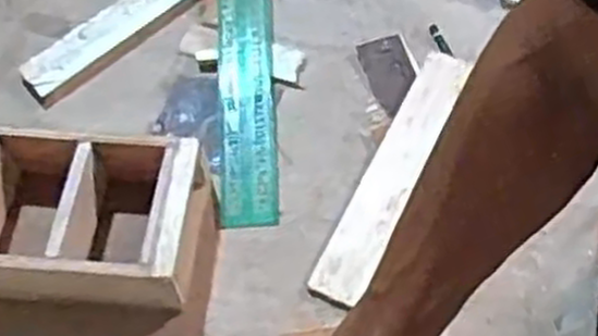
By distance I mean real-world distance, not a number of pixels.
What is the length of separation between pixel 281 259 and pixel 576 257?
0.744ft

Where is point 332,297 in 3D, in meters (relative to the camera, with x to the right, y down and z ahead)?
(0.026, 0.095, 0.641)

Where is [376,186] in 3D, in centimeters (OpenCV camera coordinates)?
(6.2, 1.5, 67.7)

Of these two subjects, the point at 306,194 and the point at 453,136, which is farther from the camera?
the point at 306,194

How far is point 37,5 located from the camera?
788 millimetres

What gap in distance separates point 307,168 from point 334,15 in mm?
159

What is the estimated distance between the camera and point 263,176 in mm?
697

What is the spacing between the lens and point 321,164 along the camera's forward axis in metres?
0.701

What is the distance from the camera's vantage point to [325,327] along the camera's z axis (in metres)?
0.632

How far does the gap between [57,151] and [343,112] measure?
228 millimetres

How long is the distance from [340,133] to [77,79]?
8.90 inches

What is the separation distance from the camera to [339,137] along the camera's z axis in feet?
2.343

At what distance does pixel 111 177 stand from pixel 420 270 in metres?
0.291

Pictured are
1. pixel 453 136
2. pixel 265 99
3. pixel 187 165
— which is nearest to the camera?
pixel 453 136

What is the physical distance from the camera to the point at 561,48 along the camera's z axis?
14.59 inches

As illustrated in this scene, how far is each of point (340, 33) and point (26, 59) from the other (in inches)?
10.60

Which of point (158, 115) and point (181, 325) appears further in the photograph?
point (158, 115)

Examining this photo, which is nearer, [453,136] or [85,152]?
[453,136]

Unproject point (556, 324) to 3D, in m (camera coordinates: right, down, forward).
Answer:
(0.192, 0.117, 0.626)

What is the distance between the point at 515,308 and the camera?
63.4 cm

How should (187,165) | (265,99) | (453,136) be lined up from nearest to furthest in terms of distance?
(453,136) < (187,165) < (265,99)

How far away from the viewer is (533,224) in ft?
1.478

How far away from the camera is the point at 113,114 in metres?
0.733
